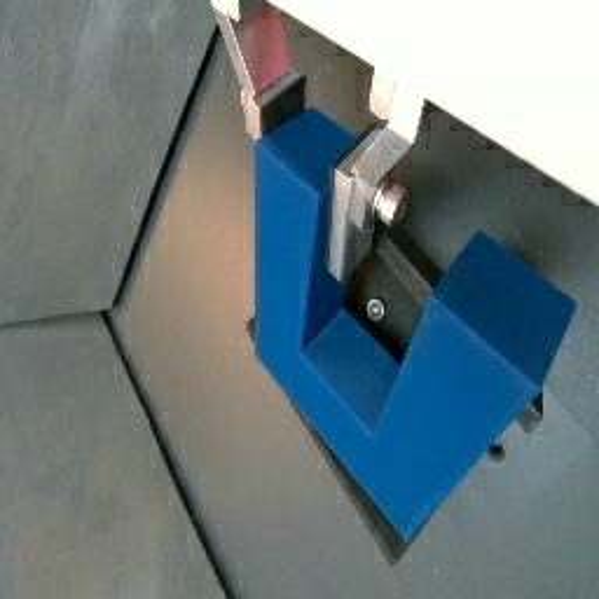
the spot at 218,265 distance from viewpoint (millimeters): 277
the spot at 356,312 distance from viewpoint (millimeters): 208
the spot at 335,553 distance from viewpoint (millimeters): 225
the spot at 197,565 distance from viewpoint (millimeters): 277
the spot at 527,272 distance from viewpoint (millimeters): 106
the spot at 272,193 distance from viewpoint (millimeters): 129
